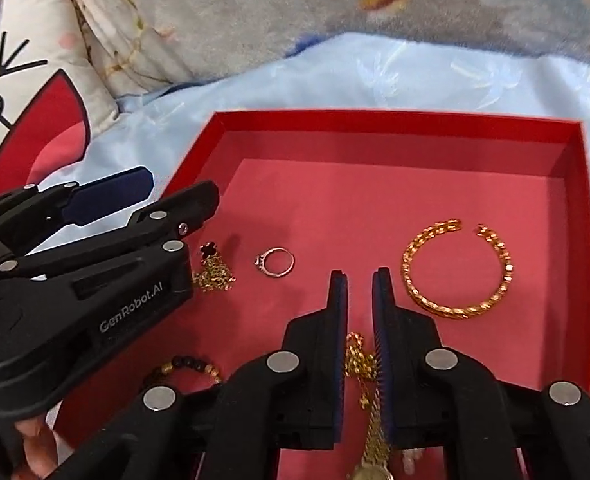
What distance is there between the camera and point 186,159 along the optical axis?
0.843 feet

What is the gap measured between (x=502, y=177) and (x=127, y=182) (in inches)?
8.55

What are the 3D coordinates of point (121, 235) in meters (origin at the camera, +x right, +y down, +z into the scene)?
(-0.060, 0.000, 0.128)

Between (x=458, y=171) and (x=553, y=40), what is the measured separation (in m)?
0.121

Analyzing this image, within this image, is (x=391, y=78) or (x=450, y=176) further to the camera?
(x=391, y=78)

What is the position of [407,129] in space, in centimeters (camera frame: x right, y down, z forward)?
(6.6, -6.5, 22.1)

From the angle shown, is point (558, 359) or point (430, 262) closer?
point (558, 359)

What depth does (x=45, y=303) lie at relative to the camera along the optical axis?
9.0cm

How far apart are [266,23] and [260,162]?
13.9 cm

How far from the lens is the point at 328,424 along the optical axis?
0.071 m

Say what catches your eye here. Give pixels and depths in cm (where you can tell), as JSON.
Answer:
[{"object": "gold clover necklace", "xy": [214, 270]}, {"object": "gold bangle", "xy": [453, 312]}, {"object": "silver ring", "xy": [263, 264]}, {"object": "red tray", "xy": [394, 116], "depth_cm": 21.6}, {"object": "gold watch", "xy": [371, 479], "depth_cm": 15.8}]

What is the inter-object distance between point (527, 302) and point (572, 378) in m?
0.052

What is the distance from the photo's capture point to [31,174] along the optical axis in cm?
41.6

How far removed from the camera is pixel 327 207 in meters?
0.255

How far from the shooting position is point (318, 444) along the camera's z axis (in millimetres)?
72

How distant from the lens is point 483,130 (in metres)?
0.198

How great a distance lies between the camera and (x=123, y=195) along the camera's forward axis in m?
0.195

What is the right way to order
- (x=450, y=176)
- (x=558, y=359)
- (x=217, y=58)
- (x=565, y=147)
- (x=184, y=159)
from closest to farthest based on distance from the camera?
(x=558, y=359) < (x=565, y=147) < (x=450, y=176) < (x=184, y=159) < (x=217, y=58)
